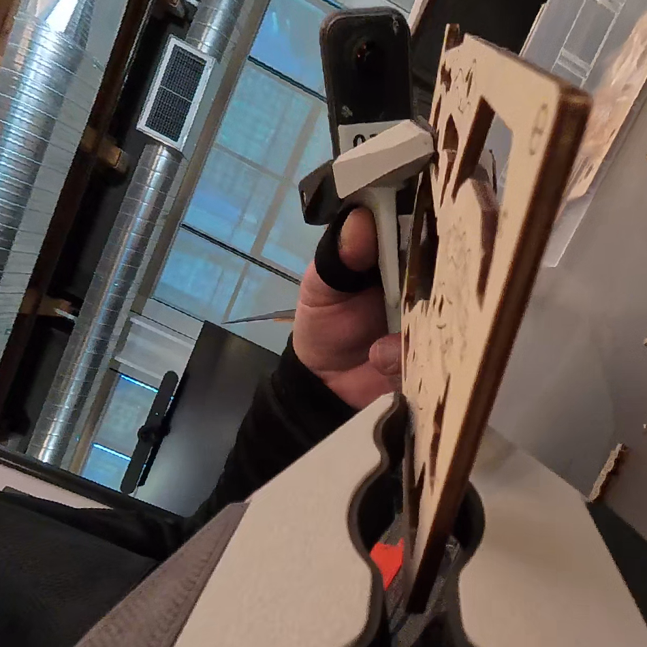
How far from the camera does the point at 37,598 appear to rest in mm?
260

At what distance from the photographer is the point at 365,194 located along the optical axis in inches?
8.56

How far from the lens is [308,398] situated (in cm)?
33.5

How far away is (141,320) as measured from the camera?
522.7 cm

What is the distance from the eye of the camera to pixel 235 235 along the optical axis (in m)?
5.470

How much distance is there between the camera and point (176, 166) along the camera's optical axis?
4784 millimetres

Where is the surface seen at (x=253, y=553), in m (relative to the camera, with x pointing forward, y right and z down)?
(0.081, -0.011, 0.036)

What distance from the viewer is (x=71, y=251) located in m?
4.802

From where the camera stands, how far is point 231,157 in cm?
549.3

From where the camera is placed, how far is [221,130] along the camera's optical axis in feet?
17.968
